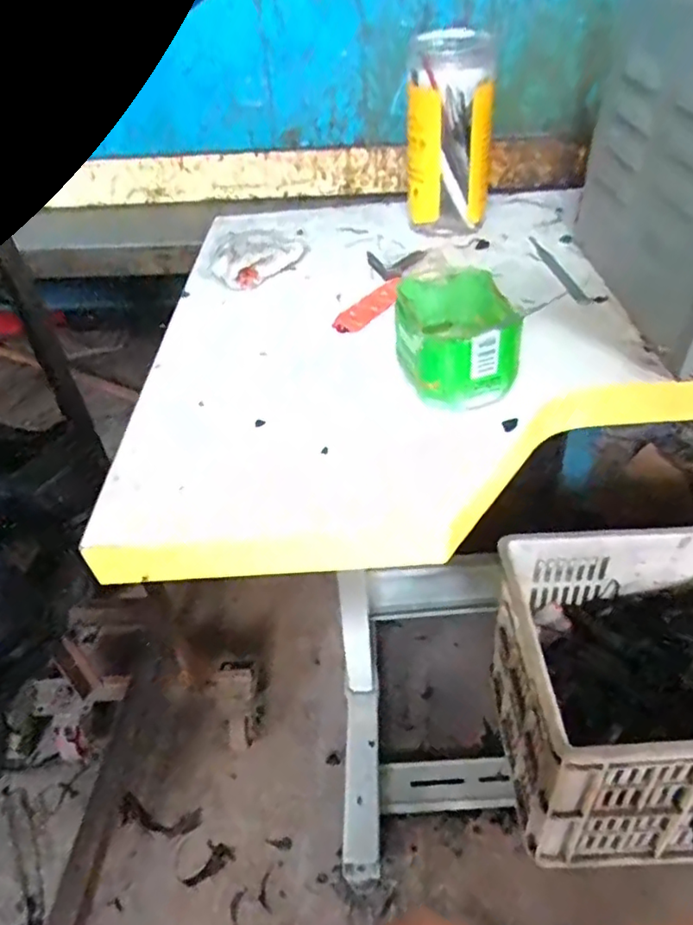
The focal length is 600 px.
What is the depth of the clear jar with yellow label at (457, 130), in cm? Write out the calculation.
Opposite edges: (452, 29), (446, 233)
Actual size ≈ 20.5 cm
Apparent size = √((452 − 446)² + (233 − 29)²) = 204 px
Depth = focal length × actual size / apparent size = 600 × 20.5 / 204 = 60.3 cm
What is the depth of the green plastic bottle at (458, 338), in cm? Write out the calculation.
Opposite edges: (459, 266), (458, 409)
Actual size ≈ 10.4 cm
Apparent size = √((459 − 458)² + (409 − 266)²) = 143 px
Depth = focal length × actual size / apparent size = 600 × 10.4 / 143 = 43.6 cm
